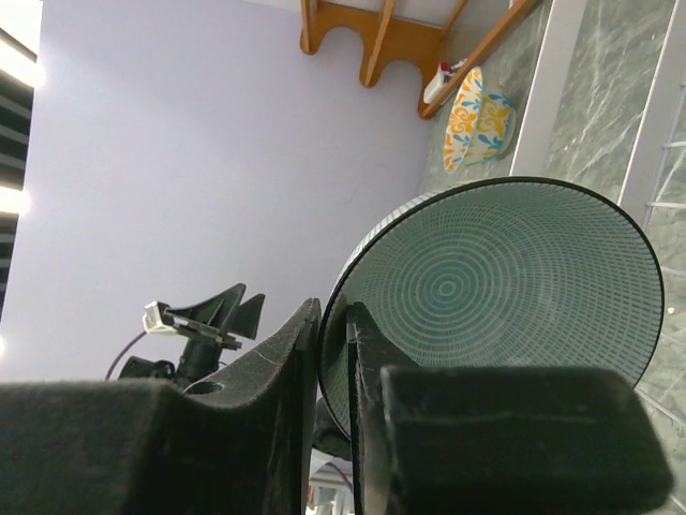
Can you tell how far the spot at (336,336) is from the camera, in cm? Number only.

13.6

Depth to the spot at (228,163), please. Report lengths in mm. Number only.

916

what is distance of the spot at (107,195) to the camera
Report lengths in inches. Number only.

35.5

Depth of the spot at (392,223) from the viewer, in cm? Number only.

13.6

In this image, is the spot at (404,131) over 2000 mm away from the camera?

No.

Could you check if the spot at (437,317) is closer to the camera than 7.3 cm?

No.

